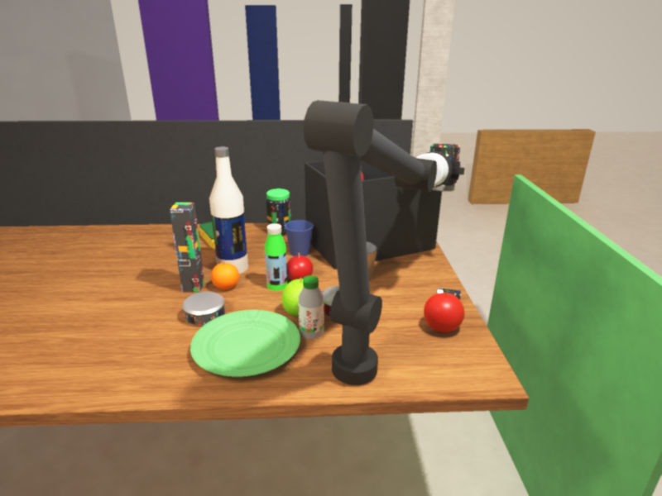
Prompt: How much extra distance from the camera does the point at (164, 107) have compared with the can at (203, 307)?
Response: approximately 1.511 meters

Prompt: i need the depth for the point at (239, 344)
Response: approximately 0.903 meters

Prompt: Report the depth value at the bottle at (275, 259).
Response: approximately 1.051 meters

